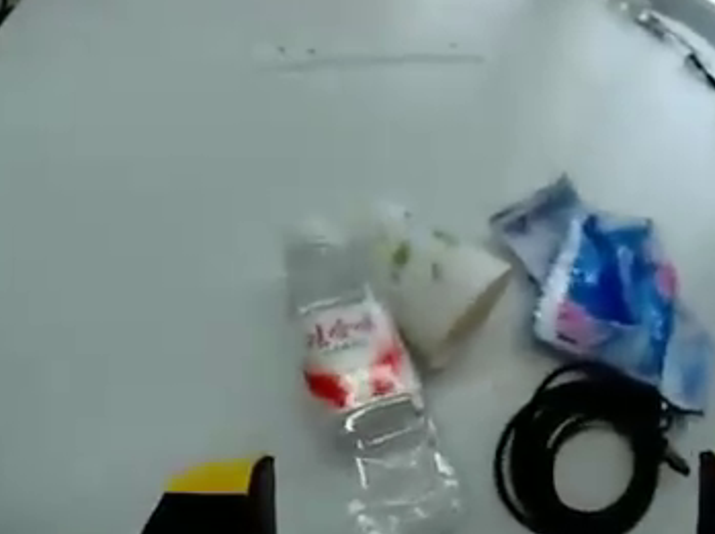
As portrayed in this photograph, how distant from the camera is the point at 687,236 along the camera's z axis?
367mm

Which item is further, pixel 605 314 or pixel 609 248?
pixel 609 248

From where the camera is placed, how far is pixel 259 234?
29.3 centimetres

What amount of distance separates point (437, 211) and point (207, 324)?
0.187 m

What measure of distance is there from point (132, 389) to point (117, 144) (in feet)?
0.719

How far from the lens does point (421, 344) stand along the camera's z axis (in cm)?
21.8

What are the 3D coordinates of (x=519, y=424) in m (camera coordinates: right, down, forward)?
(0.090, 0.092, 0.228)

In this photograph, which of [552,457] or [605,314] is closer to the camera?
[552,457]

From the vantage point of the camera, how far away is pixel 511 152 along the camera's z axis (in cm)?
39.1

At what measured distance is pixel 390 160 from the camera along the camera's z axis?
0.355 m

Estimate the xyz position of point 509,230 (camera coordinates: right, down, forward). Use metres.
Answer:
(0.112, -0.028, 0.308)

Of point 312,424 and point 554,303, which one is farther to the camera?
point 554,303

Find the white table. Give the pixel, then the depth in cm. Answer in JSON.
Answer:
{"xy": [103, 181], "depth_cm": 30.4}

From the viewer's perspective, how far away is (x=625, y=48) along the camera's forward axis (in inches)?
28.78

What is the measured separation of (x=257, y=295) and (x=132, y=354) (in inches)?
3.47

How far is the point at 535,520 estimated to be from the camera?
19.3 cm

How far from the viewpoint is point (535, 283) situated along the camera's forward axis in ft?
0.956

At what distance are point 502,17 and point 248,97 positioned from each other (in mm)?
513
